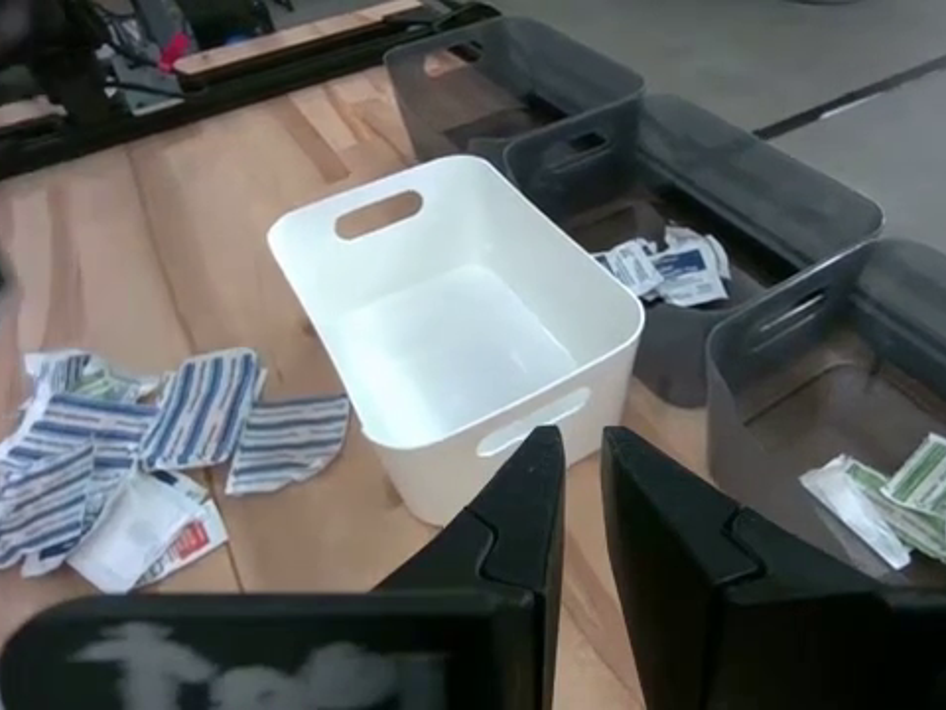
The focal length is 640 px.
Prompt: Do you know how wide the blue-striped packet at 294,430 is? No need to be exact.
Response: 58mm

